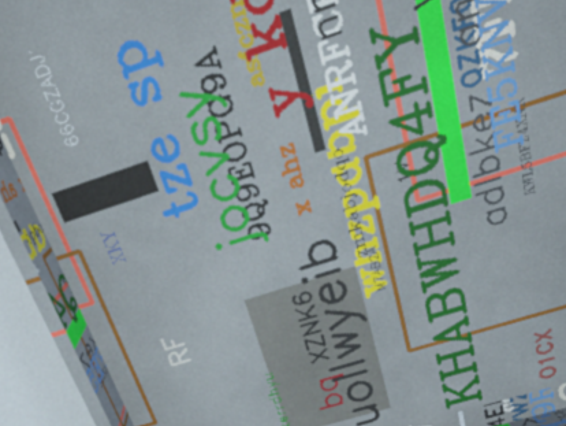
the spot at pixel (159, 93) camera distance: 16.9 centimeters
distance from camera to the spot at pixel (291, 96): 17.7 centimeters
camera range to the spot at pixel (494, 293): 21.0 centimeters
